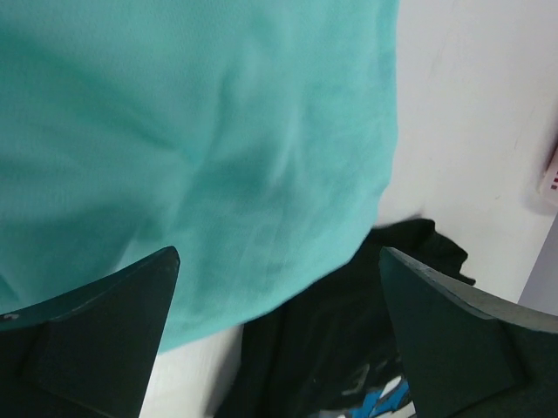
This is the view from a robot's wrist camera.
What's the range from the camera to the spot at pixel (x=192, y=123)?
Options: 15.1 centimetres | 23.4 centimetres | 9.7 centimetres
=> 15.1 centimetres
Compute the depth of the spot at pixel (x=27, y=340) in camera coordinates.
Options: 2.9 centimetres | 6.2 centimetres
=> 6.2 centimetres
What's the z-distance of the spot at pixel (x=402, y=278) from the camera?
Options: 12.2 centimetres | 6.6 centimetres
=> 12.2 centimetres
